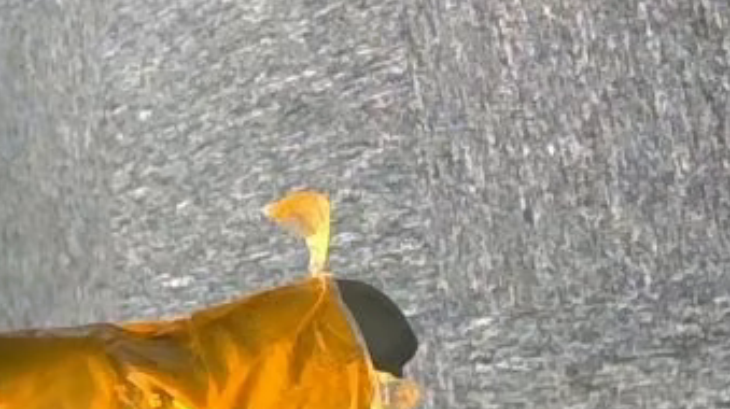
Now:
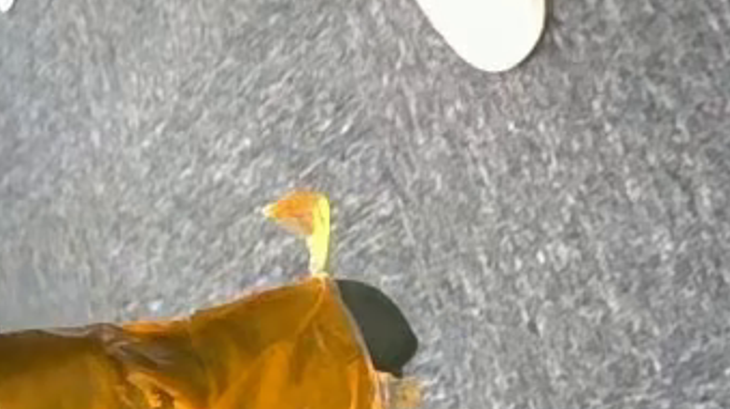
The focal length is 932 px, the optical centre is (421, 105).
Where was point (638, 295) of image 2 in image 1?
[643, 208]
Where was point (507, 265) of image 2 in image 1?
[514, 150]
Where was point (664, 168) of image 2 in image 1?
[699, 87]
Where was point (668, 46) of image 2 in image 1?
out of view
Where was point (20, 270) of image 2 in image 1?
[7, 51]
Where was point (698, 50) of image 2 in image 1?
out of view
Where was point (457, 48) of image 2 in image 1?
out of view
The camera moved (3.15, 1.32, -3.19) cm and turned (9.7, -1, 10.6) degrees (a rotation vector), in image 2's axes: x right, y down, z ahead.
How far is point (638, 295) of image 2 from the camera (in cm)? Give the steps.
Same point in image 1: (643, 208)
Lens distortion: small
Corrected for the turn = (643, 208) rotated by (-9.7, 1, -10.6) degrees = (698, 326)
Parallax in x = 698 - 638 = 60 px
Pixels from centre = 698 - 421 = 277 px
Depth = (focal length * move right - pixels from centre * move ahead) / parallax = (932 * 3.15 - 277 * (-3.19)) / 60 = (2935.8 - (-883.63)) / 60 = 3819.43 / 60 = 63.7 cm
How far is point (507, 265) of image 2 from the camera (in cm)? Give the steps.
Same point in image 1: (514, 150)
Lens distortion: small
Corrected for the turn = (514, 150) rotated by (-9.7, 1, -10.6) degrees = (554, 290)
Parallax in x = 554 - 507 = 47 px
Pixels from centre = 554 - 421 = 133 px
Depth = (focal length * move right - pixels from centre * move ahead) / parallax = (932 * 3.15 - 133 * (-3.19)) / 47 = (2935.8 - (-424.27)) / 47 = 3360.07 / 47 = 71.5 cm
